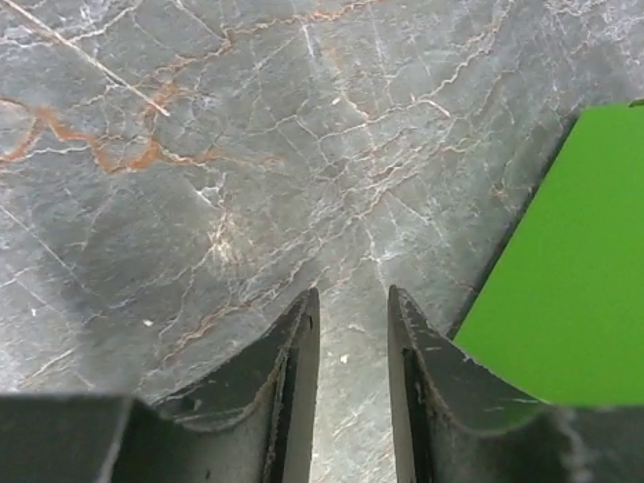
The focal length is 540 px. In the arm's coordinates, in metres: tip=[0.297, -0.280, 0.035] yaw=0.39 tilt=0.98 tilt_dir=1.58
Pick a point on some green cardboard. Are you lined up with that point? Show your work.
Green cardboard: at (637, 284)
Where the gripper would land if lowered straight down: (315, 297)
Error right in the picture ≈ 0.072 m
Error up in the picture ≈ 0.004 m
Picture right, in the arm's axes = (cos(yaw), sin(yaw)) = (cos(0.39), sin(0.39)) = (0.925, 0.380)
Picture up, in the arm's axes = (-sin(yaw), cos(yaw)) = (-0.380, 0.925)
Move = error right × picture right + error up × picture up = 0.072 × (0.925, 0.380) + 0.004 × (-0.380, 0.925) = (0.065, 0.031) m
Goal = tip + move = (0.297, -0.280) + (0.065, 0.031) = (0.362, -0.249) m
Length of the move = √(0.065² + 0.031²) = 0.072 m
Lined up (within 0.02 m)? 0.072 ≥ 0.02, so no
